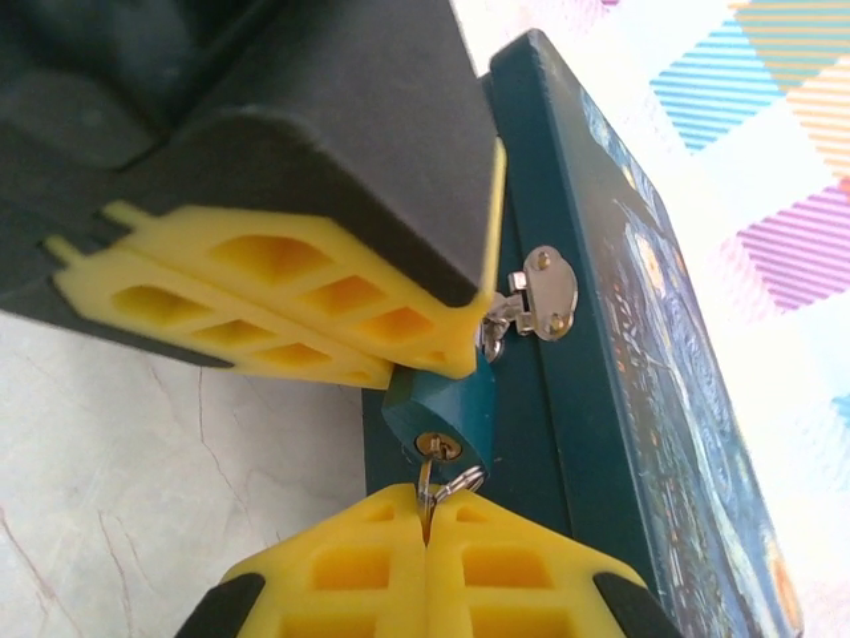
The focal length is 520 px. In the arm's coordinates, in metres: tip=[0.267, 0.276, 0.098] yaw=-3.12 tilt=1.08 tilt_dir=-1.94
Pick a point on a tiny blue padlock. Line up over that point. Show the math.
Tiny blue padlock: at (429, 406)
Spot straight below the gripper: (259, 553)
Offset right in the picture ≈ -0.008 m (measured parallel to the ground, though from here the point appears right of the landing spot)
Offset up in the picture ≈ 0.016 m
Picture right, in the arm's axes = (cos(yaw), sin(yaw)) = (cos(-3.12), sin(-3.12)) = (-1.000, -0.022)
Picture up, in the arm's axes = (-sin(yaw), cos(yaw)) = (0.022, -1.000)
Move = offset right × picture right + offset up × picture up = -0.008 × (-1.000, -0.022) + 0.016 × (0.022, -1.000) = (0.008, -0.016) m
Target = tip + move = (0.267, 0.276) + (0.008, -0.016) = (0.275, 0.260) m
Length of the move = √(0.008² + (-0.016)²) = 0.018 m
Lined up before the move (within 0.02 m)? 0.018 < 0.02, so yes
